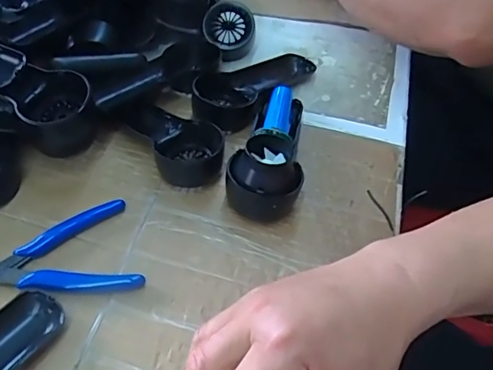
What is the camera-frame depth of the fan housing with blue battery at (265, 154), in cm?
40.9
